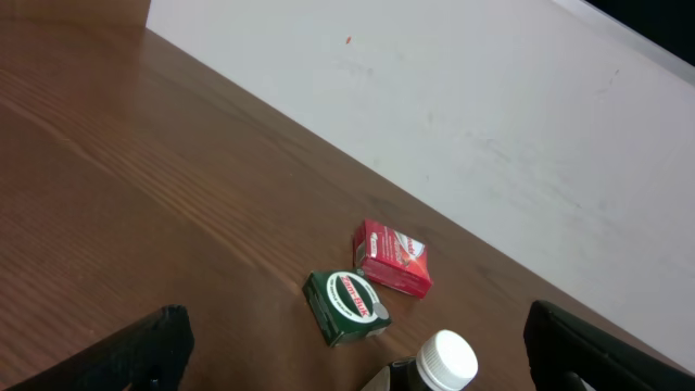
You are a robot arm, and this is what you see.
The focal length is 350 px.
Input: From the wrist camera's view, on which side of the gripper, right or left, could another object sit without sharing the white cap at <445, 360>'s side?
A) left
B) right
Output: A)
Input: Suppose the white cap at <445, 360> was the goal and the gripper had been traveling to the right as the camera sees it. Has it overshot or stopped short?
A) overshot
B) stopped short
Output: B)
